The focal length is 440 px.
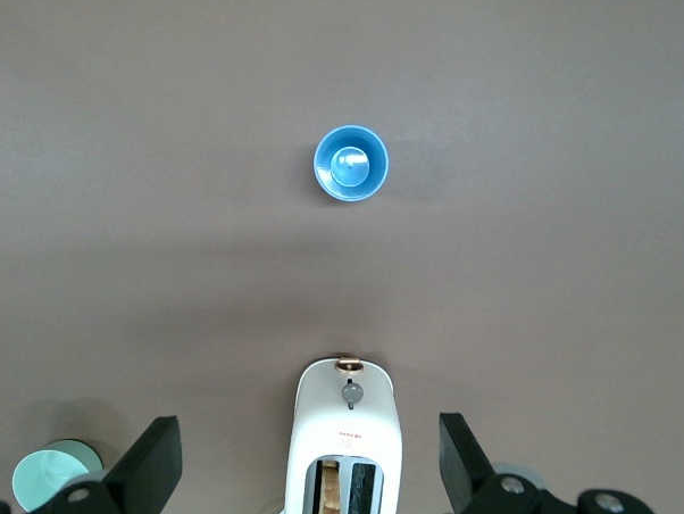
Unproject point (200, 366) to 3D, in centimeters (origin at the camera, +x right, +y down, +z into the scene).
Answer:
(-20.8, 16.1, 64.1)

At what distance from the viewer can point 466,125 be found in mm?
578

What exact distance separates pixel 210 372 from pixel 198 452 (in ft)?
0.437

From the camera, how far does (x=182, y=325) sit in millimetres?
631

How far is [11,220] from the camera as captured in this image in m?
0.608

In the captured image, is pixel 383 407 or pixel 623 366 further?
pixel 623 366

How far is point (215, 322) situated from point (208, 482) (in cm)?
26.2

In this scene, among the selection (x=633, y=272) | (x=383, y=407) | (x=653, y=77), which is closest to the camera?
(x=383, y=407)

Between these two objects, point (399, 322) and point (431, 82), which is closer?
point (431, 82)

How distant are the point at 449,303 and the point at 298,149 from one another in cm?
29.6

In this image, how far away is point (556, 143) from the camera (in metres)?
0.580

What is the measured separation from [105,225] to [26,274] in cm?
14.1

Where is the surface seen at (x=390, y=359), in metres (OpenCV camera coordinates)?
(0.070, 0.149, 0.634)

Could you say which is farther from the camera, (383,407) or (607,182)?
(607,182)

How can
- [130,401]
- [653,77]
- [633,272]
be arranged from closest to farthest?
1. [653,77]
2. [633,272]
3. [130,401]

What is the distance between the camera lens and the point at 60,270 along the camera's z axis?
2.033 ft

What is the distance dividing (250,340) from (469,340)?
0.315 meters

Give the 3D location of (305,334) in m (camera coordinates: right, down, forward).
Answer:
(-0.053, 0.112, 0.630)

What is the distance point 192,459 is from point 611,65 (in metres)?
0.807

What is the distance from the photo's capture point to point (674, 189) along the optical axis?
1.924ft

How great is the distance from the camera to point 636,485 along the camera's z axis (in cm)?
66.2

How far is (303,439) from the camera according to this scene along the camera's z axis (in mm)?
493

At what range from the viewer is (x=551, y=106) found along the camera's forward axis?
22.51 inches
